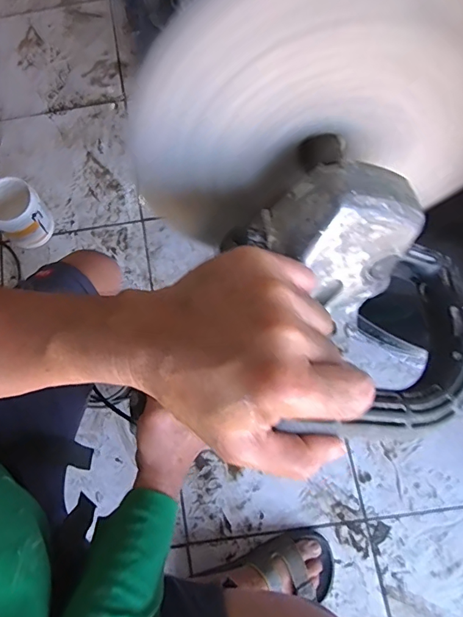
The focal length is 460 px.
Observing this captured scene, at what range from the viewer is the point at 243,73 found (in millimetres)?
250

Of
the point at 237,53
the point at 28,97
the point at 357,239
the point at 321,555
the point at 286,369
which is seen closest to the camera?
the point at 286,369

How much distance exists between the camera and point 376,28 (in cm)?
23.7

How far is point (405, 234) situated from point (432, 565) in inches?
29.03

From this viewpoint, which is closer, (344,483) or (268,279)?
(268,279)

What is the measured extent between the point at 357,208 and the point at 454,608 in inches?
31.80

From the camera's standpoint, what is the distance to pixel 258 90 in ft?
0.849

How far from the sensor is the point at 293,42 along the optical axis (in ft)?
0.785

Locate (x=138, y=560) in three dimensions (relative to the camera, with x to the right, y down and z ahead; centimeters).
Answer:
(-8.4, 21.5, 40.1)

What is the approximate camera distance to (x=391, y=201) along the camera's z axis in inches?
10.43

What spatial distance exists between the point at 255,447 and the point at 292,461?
0.068 ft

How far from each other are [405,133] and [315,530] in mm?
709

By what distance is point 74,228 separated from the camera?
893mm

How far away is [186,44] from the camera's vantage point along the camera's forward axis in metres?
0.239

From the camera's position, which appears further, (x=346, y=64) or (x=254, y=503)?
(x=254, y=503)

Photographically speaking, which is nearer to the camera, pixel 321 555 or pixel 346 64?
pixel 346 64

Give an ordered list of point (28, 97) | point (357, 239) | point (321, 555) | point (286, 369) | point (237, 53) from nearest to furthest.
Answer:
point (286, 369), point (237, 53), point (357, 239), point (321, 555), point (28, 97)

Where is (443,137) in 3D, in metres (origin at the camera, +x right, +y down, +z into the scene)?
(0.131, -0.111, 0.310)

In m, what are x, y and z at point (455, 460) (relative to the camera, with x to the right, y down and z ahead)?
(0.367, 0.252, 0.872)

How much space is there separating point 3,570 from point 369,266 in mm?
339

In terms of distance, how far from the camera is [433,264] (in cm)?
35.8

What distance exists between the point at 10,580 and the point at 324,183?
35.9 cm

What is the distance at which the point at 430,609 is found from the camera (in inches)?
32.02
